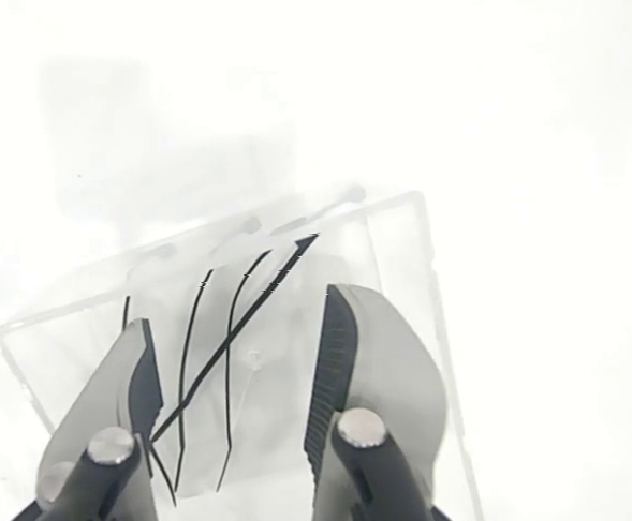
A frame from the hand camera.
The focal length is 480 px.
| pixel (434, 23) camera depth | 13.3 centimeters. |
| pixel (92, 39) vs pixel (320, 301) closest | Pixel (92, 39). |
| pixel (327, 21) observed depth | 12.8 centimeters. |
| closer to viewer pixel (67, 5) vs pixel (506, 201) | Pixel (67, 5). |
